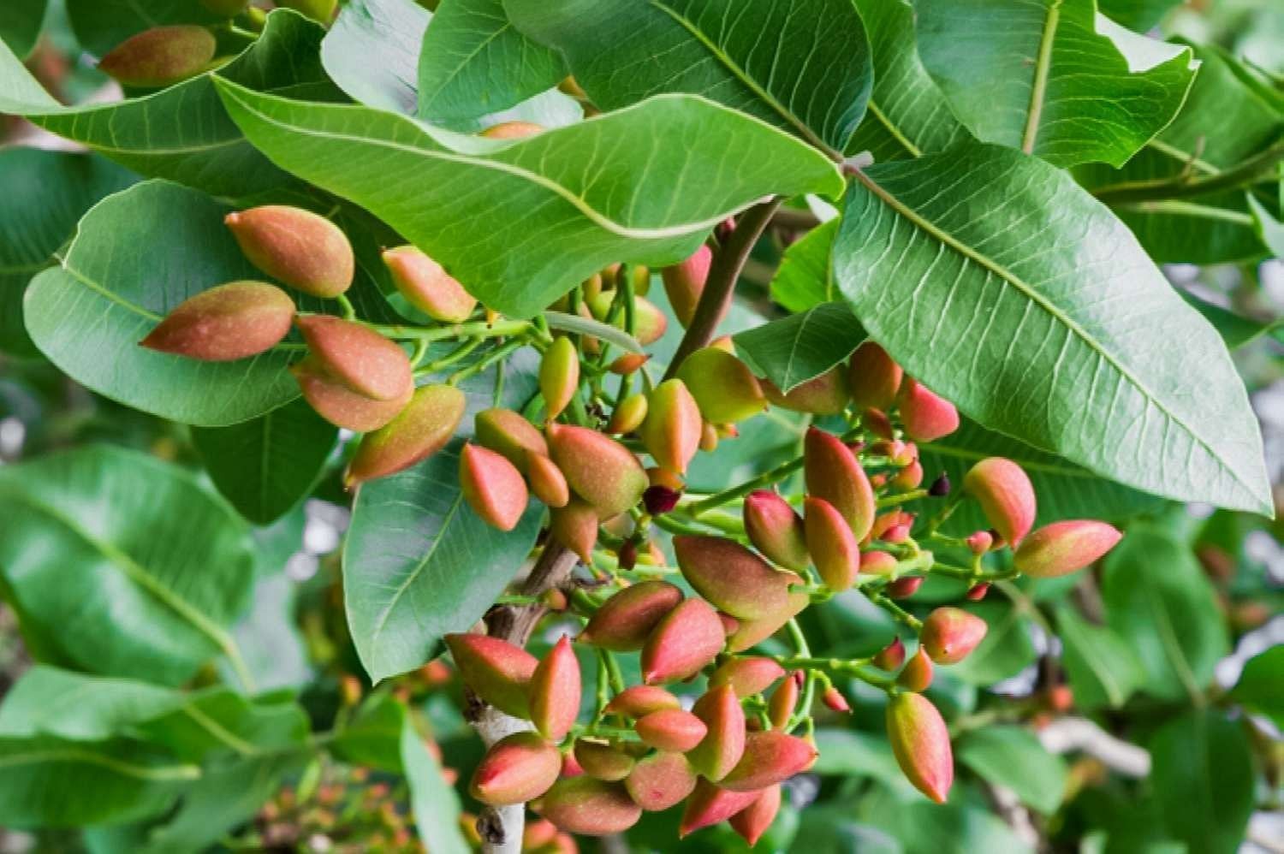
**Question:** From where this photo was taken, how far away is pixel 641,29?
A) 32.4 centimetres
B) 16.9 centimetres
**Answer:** A

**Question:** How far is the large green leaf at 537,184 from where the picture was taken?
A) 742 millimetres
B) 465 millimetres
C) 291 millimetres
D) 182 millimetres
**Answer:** C

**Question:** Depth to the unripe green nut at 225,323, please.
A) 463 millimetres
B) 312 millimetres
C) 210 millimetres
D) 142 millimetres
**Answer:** B

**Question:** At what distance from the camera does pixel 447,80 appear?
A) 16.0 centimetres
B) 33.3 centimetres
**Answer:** B

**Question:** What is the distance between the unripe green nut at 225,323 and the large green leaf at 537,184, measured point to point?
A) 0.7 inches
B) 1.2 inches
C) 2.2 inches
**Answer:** C

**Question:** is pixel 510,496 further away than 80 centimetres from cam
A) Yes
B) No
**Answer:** B

